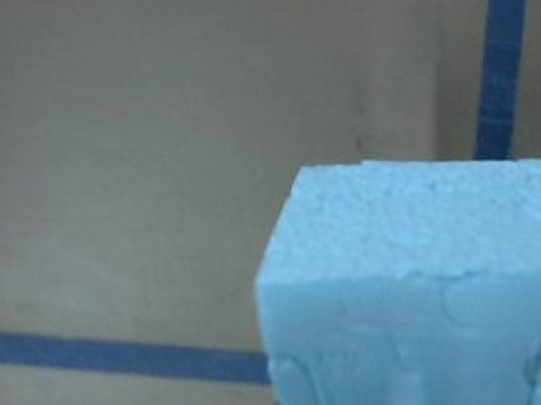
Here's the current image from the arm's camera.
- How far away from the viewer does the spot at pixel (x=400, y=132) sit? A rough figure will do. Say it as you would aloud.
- twenty-three centimetres
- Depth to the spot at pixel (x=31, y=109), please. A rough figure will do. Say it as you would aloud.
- twenty-four centimetres
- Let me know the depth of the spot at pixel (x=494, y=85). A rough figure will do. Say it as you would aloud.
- twenty-two centimetres
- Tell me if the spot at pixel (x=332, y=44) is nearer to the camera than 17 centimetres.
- no
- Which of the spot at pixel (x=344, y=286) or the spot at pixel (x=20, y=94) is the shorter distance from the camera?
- the spot at pixel (x=344, y=286)
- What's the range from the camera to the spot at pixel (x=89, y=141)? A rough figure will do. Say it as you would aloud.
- twenty-four centimetres
